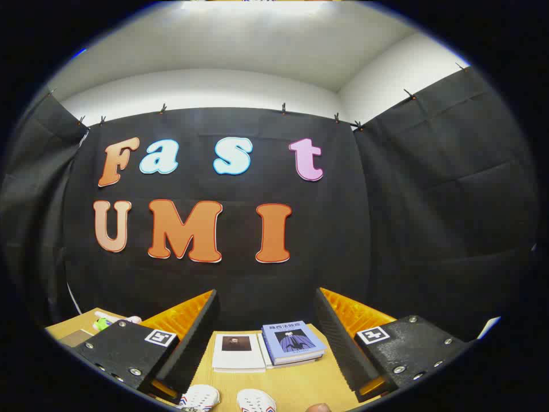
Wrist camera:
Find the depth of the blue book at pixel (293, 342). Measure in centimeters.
The camera is separated from the blue book at pixel (293, 342) by 41.4 centimeters.
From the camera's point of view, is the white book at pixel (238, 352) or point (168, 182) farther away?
Ranking point (168, 182) and the white book at pixel (238, 352) by depth, the farther comes out as point (168, 182).
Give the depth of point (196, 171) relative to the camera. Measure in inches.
Point (196, 171) has a depth from the camera of 32.3 inches.
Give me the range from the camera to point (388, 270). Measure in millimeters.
The depth of point (388, 270) is 731 millimeters.
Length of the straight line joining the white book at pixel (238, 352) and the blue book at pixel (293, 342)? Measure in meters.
Taking depth into account, the white book at pixel (238, 352) and the blue book at pixel (293, 342) are 0.188 meters apart.
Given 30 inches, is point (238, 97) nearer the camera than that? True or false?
False
